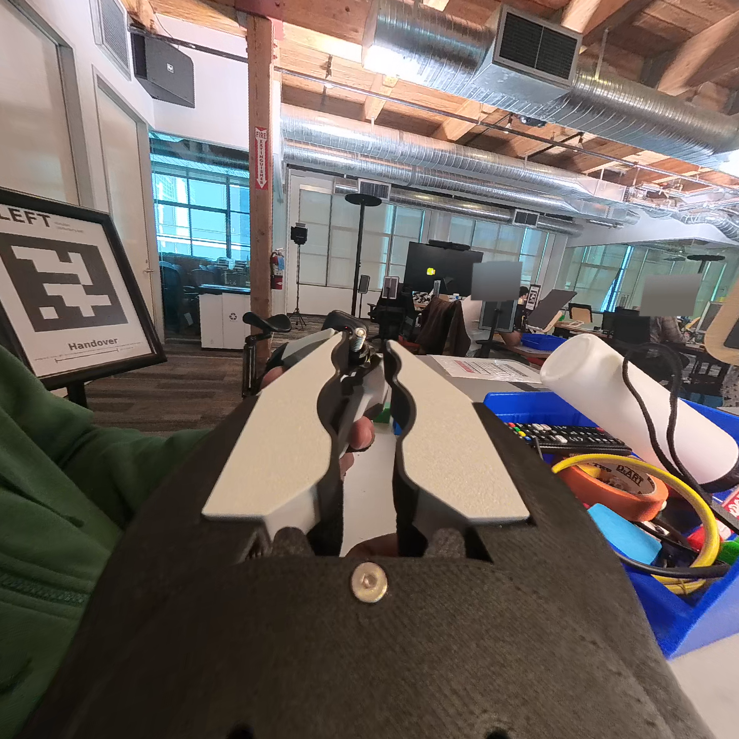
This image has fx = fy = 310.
proximity winner the spot at pixel (28, 569) vs the spot at pixel (534, 383): The spot at pixel (28, 569)
nearer the camera, the spot at pixel (177, 562) or the spot at pixel (702, 127): The spot at pixel (177, 562)
depth reading for the spot at pixel (443, 86): 2460 mm
